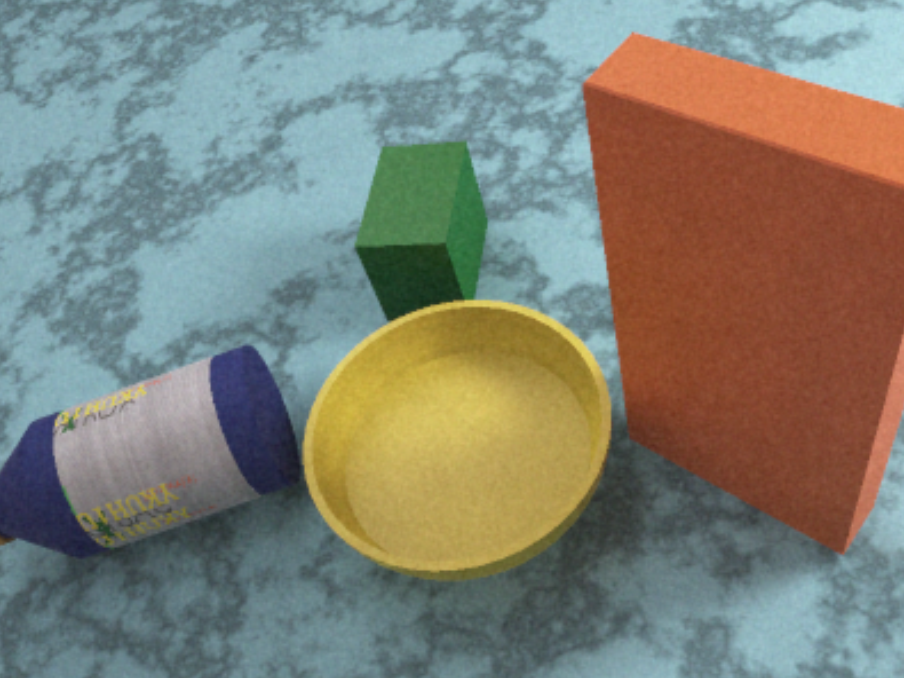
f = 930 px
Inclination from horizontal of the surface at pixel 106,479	44°
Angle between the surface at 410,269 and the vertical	0°
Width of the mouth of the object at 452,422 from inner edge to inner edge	12.5 cm
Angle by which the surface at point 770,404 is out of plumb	0°
